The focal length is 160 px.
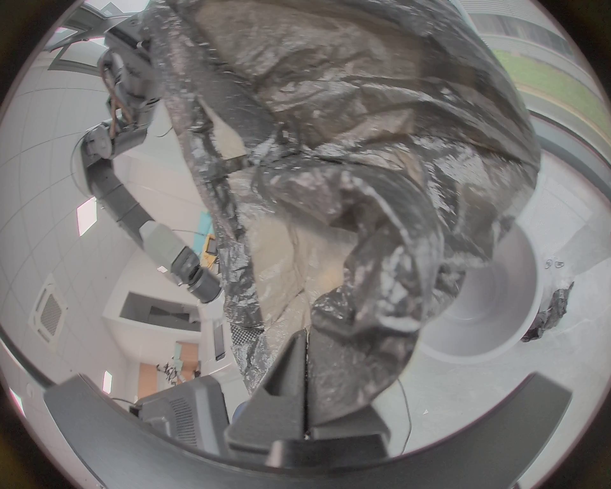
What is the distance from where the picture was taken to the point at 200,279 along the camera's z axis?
0.351 meters

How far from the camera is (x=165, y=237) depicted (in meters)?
0.339
